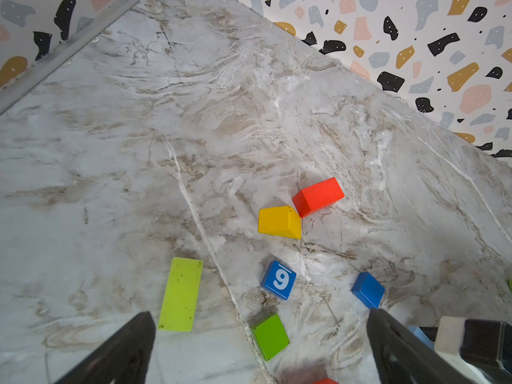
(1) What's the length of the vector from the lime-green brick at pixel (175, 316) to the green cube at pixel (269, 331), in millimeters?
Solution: approximately 92 millimeters
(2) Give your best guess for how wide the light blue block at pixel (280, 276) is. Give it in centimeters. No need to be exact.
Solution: approximately 3 centimeters
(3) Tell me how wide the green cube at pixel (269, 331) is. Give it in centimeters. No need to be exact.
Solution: approximately 3 centimeters
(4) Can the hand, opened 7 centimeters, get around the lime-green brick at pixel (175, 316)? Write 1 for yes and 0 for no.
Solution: 1
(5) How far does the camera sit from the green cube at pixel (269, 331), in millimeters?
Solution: approximately 218 millimeters
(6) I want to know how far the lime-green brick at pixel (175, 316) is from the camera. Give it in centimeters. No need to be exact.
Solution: approximately 20 centimeters
